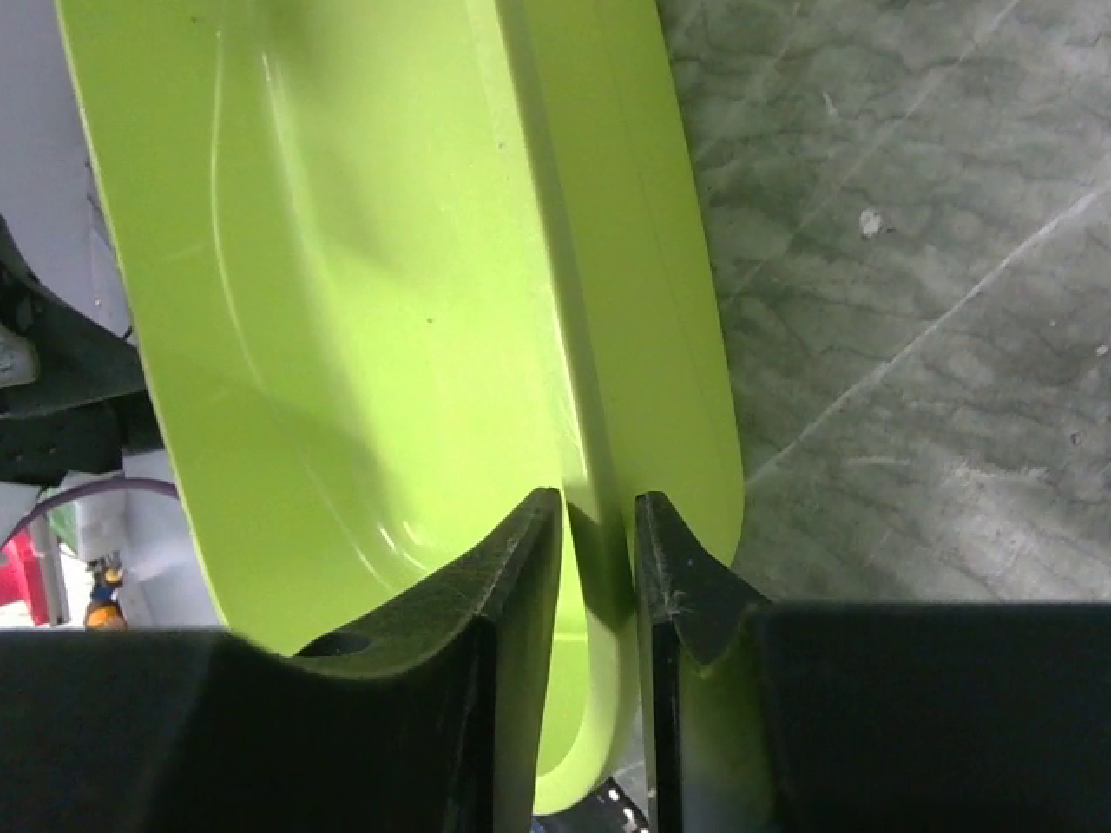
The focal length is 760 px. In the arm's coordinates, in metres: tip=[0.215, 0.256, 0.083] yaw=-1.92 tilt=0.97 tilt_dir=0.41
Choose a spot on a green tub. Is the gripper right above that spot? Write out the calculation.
Green tub: pixel (394, 165)
Spot straight below the gripper: (800, 439)
Error right in the picture ~ -0.180 m
Error up in the picture ~ 0.079 m
Picture right, in the arm's axes = (cos(yaw), sin(yaw)) = (cos(-1.92), sin(-1.92)) = (-0.342, -0.940)
Picture up, in the arm's axes = (-sin(yaw), cos(yaw)) = (0.940, -0.342)
Move = error right * picture right + error up * picture up = -0.180 * (-0.342, -0.940) + 0.079 * (0.940, -0.342) = (0.136, 0.142) m
Goal = tip + move = (0.215, 0.256) + (0.136, 0.142) = (0.351, 0.398) m
Length of the move = sqrt(0.136**2 + 0.142**2) = 0.197 m
Lined up (within 0.02 m)? 0.197 >= 0.02, so no
